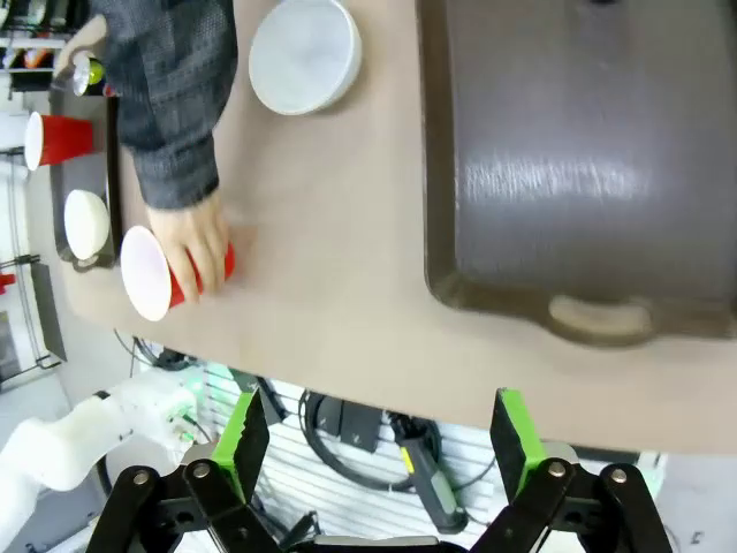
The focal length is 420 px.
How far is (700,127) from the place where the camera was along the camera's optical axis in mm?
229

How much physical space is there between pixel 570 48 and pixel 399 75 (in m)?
0.148

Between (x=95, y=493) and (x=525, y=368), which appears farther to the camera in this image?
(x=95, y=493)

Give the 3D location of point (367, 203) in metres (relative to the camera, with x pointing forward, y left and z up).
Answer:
(0.379, 0.006, 0.075)

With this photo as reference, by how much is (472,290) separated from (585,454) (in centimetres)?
31.3

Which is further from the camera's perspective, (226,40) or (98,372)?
(98,372)

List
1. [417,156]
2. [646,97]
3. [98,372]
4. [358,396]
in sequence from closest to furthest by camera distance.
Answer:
[646,97], [417,156], [358,396], [98,372]

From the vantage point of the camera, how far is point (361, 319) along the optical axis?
41.3cm

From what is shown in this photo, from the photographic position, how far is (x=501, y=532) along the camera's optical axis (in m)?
0.074

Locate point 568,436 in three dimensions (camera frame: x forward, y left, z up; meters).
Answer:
(0.340, -0.179, -0.138)

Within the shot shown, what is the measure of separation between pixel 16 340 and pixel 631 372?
442.9cm

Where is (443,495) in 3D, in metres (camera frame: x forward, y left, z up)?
(0.547, -0.101, -0.304)

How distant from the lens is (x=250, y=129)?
42.2 cm

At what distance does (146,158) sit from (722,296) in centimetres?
49.0

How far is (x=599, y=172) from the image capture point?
278 millimetres

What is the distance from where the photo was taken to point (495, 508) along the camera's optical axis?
55.5cm

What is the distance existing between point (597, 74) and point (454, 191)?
0.153m

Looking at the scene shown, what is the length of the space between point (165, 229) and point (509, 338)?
1.079 ft

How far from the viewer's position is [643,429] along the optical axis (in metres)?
0.304

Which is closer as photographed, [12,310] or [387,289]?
[387,289]

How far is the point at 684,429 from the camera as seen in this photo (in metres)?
0.284

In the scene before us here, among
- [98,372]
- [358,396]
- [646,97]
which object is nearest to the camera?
[646,97]

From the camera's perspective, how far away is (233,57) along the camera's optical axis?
0.965ft
